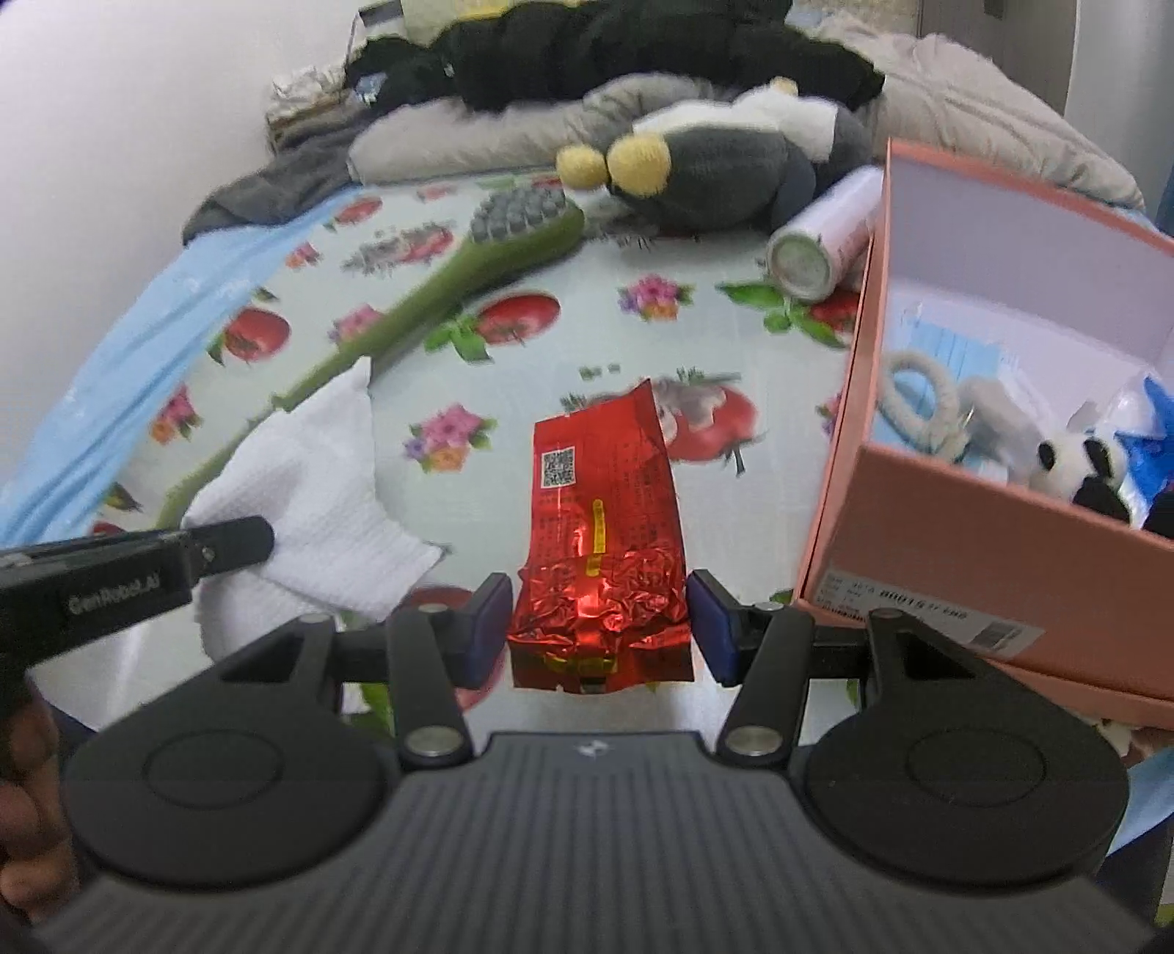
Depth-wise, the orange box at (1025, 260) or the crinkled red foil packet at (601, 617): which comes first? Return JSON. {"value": "crinkled red foil packet"}
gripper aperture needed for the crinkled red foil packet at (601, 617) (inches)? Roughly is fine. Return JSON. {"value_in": 2}
